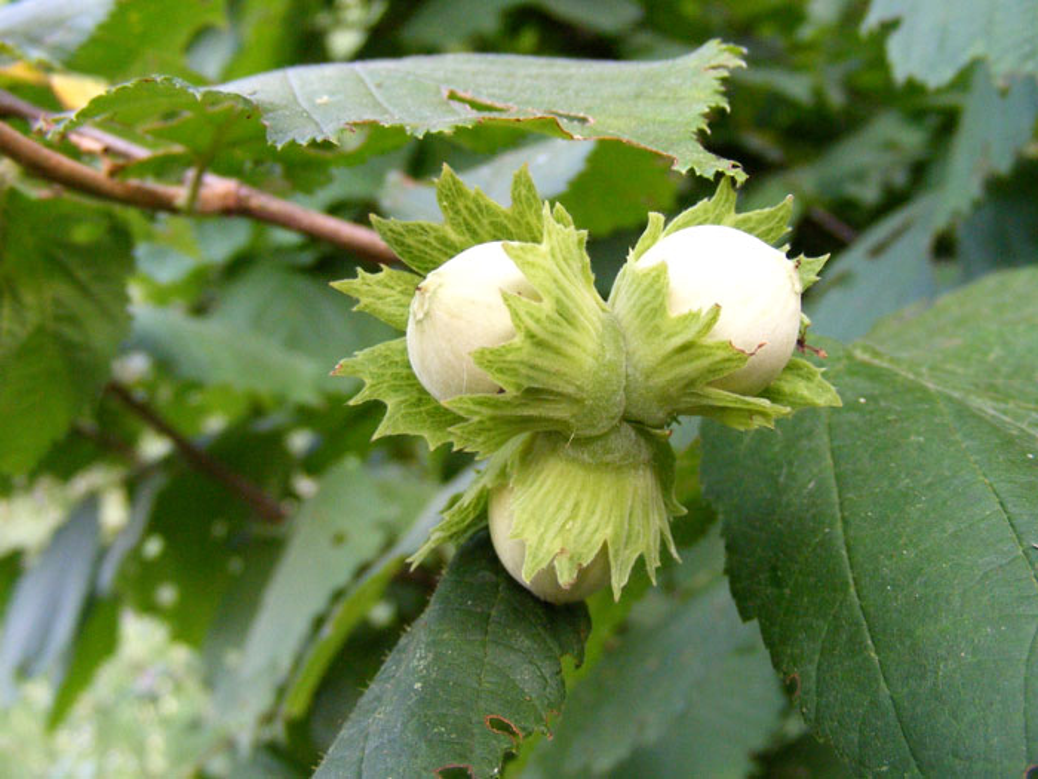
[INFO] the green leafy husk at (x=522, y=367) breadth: 2.8 cm
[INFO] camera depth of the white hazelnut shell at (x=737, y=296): 14.3 cm
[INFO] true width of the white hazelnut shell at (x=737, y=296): 1.7 cm
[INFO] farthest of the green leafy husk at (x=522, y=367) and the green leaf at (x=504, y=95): the green leaf
